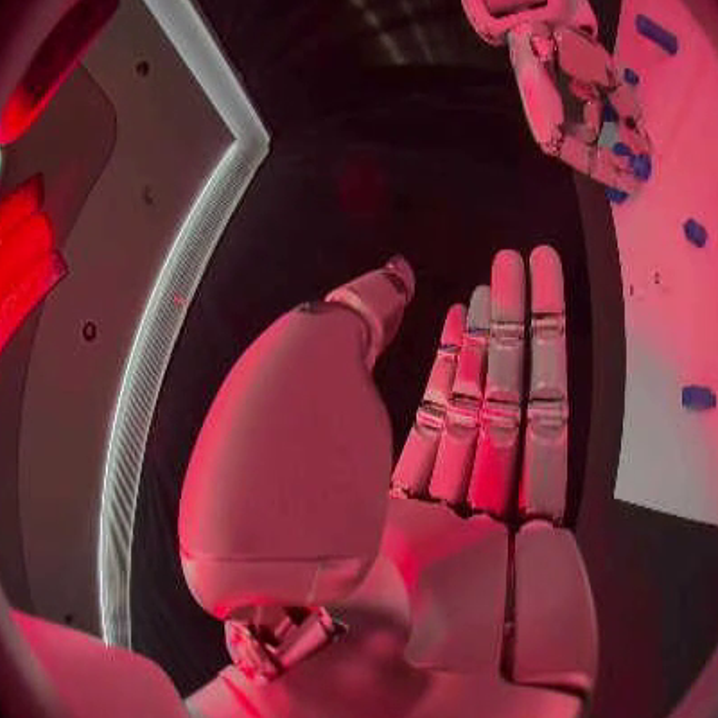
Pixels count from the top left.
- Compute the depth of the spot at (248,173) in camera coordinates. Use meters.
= 1.252
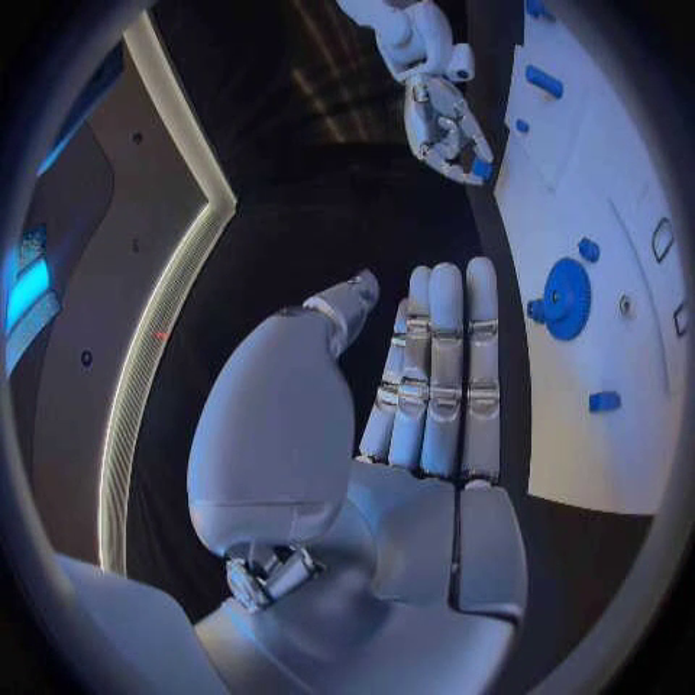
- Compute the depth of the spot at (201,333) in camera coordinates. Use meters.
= 0.833
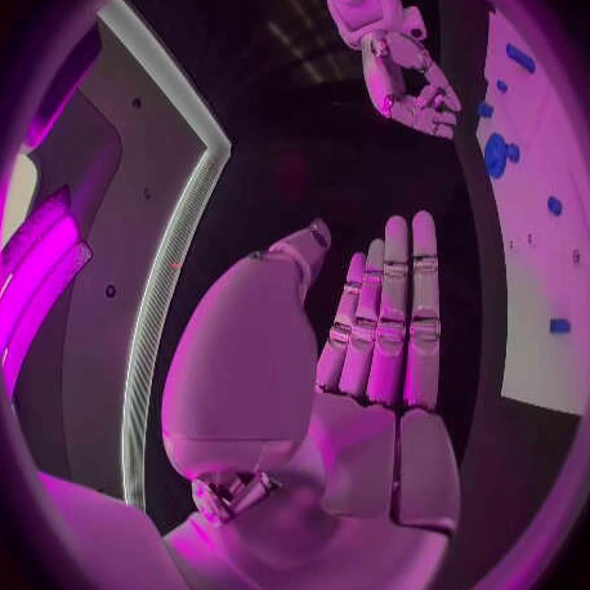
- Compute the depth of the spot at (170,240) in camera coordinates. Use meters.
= 1.026
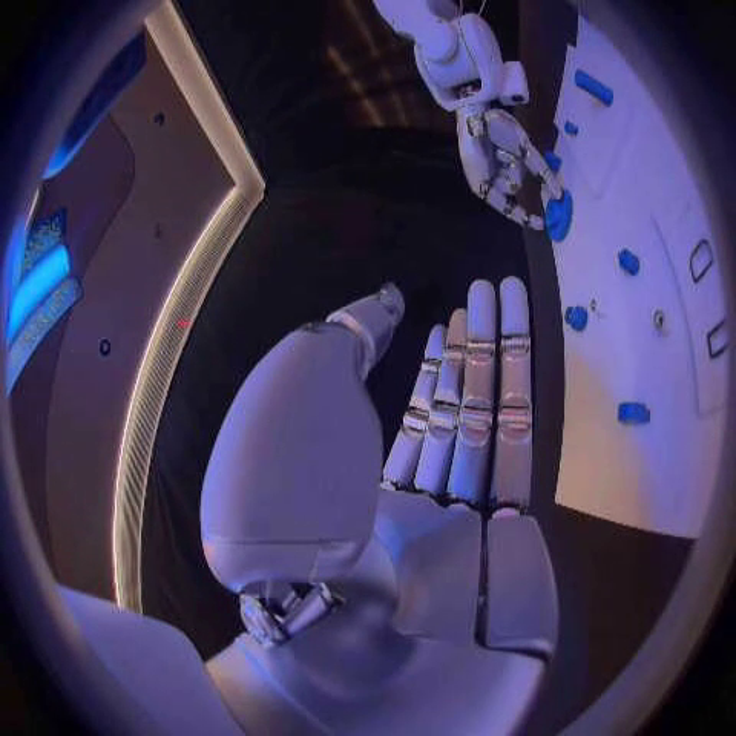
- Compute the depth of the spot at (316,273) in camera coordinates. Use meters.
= 0.822
